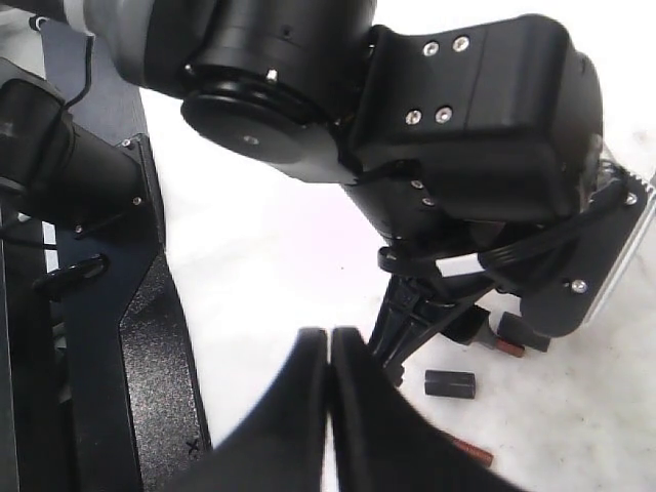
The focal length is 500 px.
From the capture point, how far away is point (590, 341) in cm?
34.4

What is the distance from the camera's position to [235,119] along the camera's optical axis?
0.156 m

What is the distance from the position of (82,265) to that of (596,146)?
46.3 centimetres

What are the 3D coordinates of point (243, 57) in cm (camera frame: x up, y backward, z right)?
(4.7, -14.3, -2.4)

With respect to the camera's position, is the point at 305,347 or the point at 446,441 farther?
the point at 305,347

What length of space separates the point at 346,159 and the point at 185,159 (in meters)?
0.366

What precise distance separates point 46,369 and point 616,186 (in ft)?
1.759

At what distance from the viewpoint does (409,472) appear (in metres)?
0.064

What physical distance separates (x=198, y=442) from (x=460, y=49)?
37.9 centimetres

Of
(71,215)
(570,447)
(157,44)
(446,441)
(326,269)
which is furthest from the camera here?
(71,215)

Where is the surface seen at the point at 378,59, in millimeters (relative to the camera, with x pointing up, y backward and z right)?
(56, -174, 17)

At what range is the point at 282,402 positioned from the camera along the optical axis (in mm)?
83

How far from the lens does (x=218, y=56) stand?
144mm

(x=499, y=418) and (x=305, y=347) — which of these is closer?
(x=305, y=347)

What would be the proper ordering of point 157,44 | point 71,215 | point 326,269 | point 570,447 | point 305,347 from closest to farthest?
point 305,347 < point 157,44 < point 570,447 < point 326,269 < point 71,215

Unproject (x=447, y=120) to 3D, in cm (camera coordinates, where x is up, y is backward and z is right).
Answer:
(3.1, -15.6, 3.7)

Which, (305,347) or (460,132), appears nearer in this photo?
(305,347)

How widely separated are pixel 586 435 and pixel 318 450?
32.8cm

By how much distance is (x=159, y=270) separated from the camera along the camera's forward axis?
476 mm

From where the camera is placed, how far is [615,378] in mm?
334

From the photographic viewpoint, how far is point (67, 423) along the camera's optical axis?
49.6 cm

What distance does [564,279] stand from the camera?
0.667ft

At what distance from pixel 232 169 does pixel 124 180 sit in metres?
0.105
